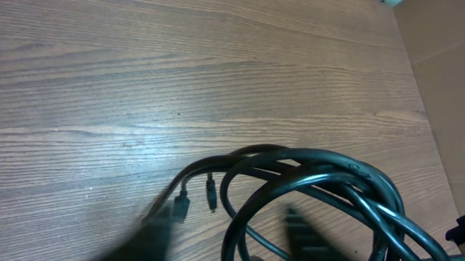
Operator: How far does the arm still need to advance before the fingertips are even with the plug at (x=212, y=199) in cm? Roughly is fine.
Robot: About 22 centimetres
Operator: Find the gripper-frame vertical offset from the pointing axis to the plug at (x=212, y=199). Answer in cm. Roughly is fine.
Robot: 19 centimetres down
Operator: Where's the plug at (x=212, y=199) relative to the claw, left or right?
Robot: Left
